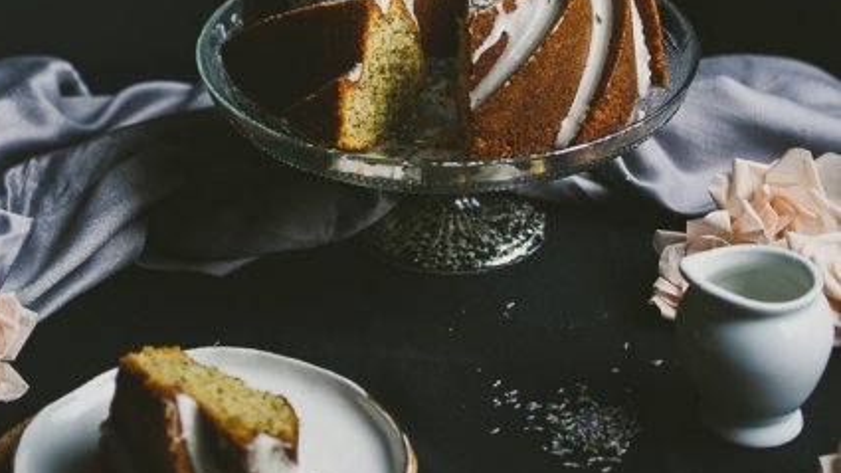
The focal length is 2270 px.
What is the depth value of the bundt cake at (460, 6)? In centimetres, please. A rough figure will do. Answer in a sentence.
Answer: The bundt cake at (460, 6) is at a depth of 129cm.
